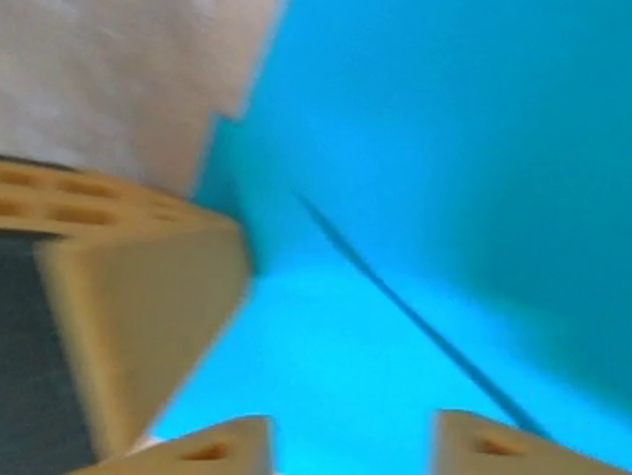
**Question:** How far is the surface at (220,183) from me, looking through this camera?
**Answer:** 13.2 cm

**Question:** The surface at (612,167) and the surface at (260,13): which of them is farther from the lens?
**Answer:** the surface at (260,13)

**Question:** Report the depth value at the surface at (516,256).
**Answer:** 10.0 cm

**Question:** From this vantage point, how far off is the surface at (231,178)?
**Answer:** 13.0 cm

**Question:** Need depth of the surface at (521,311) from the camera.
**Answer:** 10.2 cm

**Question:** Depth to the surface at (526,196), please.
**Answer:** 9.5 cm

